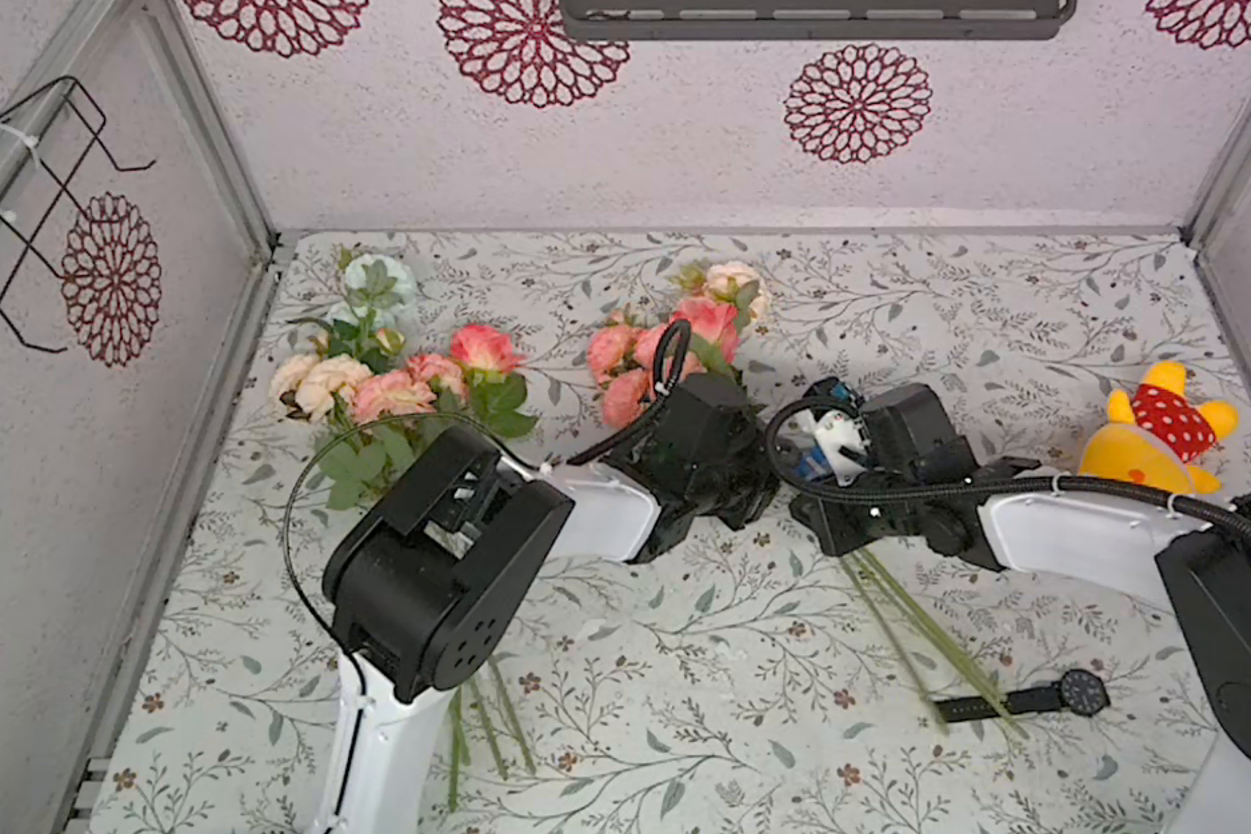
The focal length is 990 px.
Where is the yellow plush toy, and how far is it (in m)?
(1156, 435), 0.971 m
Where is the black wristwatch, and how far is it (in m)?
(1082, 691), 0.872 m
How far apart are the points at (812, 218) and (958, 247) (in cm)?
18.5
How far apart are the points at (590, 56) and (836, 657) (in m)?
0.673
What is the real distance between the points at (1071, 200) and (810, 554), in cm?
60.3
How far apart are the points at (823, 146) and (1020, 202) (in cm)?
27.9
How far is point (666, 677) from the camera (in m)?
0.892
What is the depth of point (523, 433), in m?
1.063
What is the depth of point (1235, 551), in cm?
50.3
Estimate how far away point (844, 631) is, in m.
0.913
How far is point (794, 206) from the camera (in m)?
1.264
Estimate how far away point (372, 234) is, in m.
1.251
